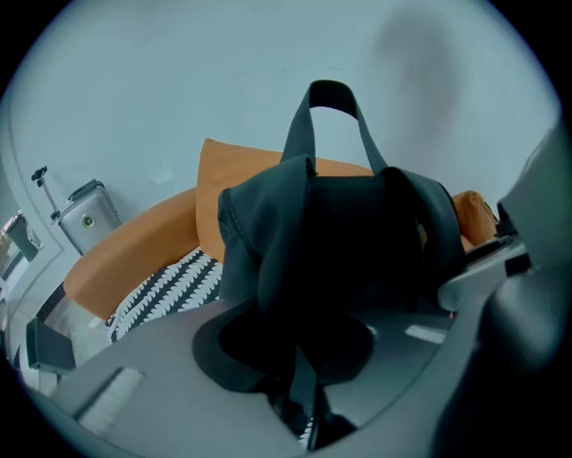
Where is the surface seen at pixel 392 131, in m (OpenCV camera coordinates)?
(0.271, -0.240, 0.240)

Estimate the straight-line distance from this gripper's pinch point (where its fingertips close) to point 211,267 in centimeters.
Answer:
37.9

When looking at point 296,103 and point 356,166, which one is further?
point 296,103

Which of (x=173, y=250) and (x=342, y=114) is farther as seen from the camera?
(x=173, y=250)

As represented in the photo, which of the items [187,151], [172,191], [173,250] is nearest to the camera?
[173,250]

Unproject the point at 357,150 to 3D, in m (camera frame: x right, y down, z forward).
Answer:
(0.195, -0.207, 0.308)

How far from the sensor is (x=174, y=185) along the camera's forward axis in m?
0.79

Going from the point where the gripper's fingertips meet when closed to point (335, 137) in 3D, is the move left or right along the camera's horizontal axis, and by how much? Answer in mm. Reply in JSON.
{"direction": "right", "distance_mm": 131}

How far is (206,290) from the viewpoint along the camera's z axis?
1.095ft

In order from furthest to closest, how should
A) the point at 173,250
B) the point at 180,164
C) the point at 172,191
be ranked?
the point at 172,191 → the point at 180,164 → the point at 173,250

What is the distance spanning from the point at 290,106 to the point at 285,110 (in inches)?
0.75

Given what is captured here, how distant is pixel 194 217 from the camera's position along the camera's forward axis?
39.3 centimetres

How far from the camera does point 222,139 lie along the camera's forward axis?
45.9 centimetres

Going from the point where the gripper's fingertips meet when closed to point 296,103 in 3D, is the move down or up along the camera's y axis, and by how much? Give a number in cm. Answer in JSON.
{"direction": "up", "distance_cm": 40.6}

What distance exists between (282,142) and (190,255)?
1.611ft

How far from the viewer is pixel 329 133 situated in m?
0.32

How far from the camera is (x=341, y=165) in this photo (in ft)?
0.82

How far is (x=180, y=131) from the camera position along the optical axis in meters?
0.52

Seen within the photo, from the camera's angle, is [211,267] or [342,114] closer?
[342,114]

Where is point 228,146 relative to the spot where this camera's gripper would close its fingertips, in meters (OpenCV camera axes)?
(-0.166, -0.282, 0.219)

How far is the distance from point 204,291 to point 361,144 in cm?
59.0

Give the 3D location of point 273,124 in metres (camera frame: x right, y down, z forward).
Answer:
(-0.036, -0.322, 0.361)

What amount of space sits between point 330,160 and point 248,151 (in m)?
0.20

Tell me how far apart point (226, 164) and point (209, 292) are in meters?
0.35

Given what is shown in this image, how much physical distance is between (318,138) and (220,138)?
15.53 inches

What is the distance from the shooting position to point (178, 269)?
357 mm

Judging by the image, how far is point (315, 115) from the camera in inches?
11.88
